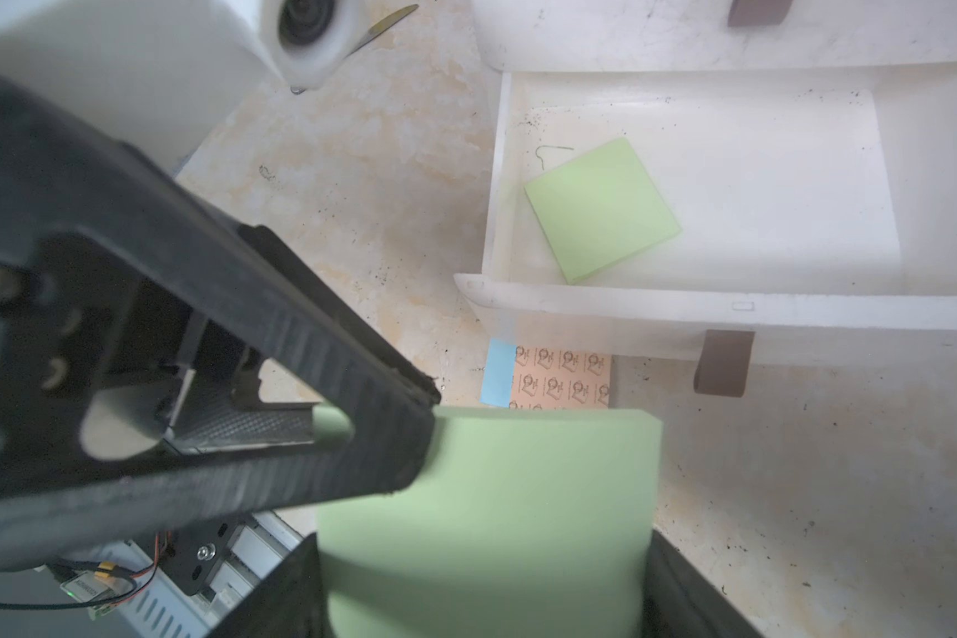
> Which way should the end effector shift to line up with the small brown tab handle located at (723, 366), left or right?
right
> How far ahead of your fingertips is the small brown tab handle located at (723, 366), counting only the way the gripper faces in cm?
9.0 cm
